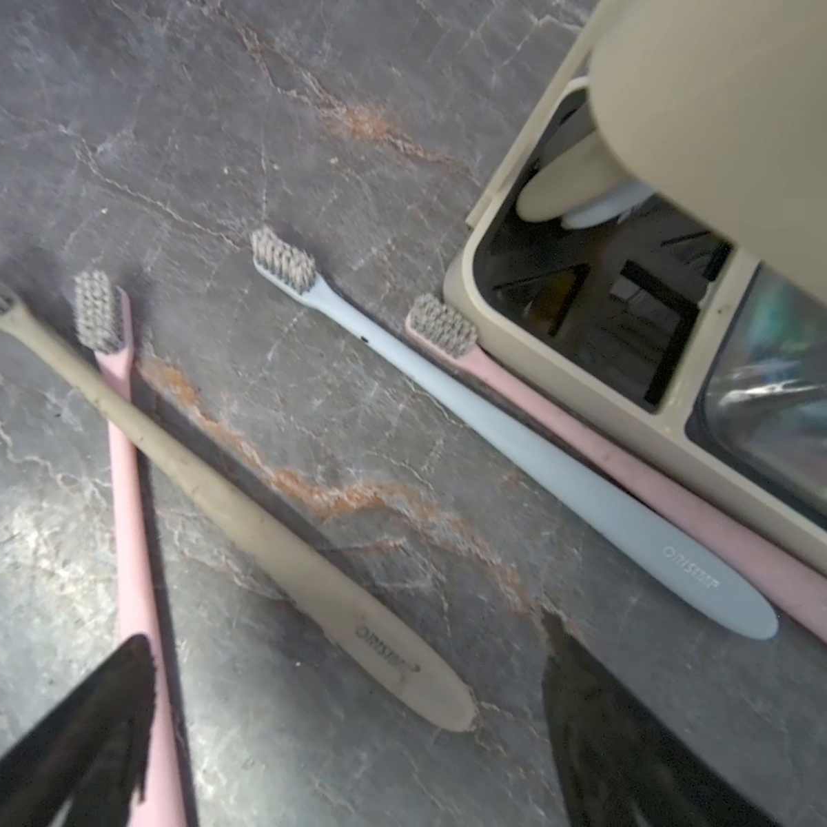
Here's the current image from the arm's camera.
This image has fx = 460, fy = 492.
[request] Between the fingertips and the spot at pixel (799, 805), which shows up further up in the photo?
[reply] The fingertips.
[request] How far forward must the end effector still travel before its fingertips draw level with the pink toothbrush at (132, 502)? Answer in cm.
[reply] Approx. 4.4 cm.
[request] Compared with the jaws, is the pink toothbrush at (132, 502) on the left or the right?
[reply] Left.
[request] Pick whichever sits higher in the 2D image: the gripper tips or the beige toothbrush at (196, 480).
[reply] The beige toothbrush at (196, 480).
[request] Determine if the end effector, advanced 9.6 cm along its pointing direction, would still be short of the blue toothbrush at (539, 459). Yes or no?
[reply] No.
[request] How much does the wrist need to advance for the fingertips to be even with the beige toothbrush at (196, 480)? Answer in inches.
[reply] Approx. 1.8 in.
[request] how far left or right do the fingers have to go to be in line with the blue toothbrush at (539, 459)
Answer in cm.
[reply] Right: 5.6 cm.
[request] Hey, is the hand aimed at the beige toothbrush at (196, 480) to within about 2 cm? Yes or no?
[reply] No.
